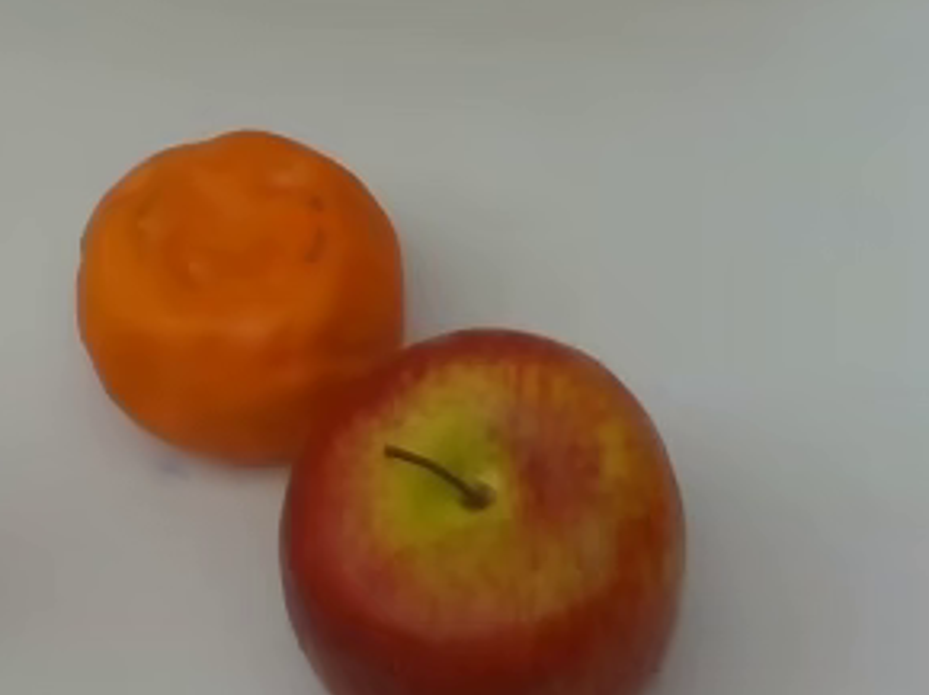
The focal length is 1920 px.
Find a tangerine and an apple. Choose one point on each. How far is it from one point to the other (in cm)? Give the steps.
Tangerine: pixel (238, 289), depth ≈ 39.9 cm
Apple: pixel (482, 546), depth ≈ 34.3 cm
Gap across the image ≈ 6.5 cm
Depth gap = 39.9 - 34.3 = 5.6 cm
Distance = √(gap across the image² + depth gap²) = √(6.5² + 5.6²) = 8.6 cm
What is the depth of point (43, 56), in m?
0.52
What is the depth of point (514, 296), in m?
0.46
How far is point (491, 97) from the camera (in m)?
0.51
